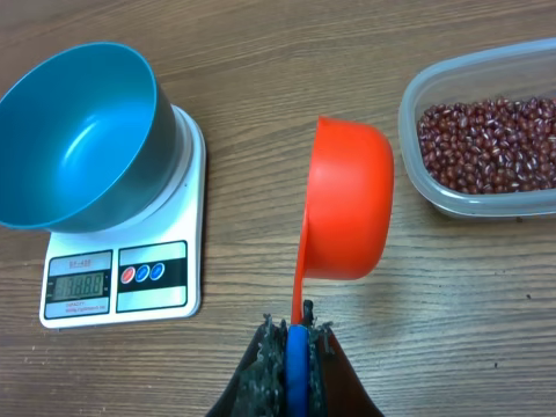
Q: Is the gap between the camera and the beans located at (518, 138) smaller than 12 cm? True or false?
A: False
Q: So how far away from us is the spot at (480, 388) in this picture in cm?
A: 24.1 cm
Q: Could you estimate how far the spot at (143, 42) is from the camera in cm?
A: 48.3 cm
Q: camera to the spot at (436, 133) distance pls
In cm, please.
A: 27.0 cm
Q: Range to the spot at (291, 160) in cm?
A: 35.2 cm
